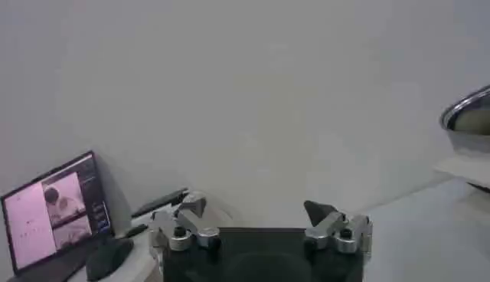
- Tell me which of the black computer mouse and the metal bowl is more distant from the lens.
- the black computer mouse
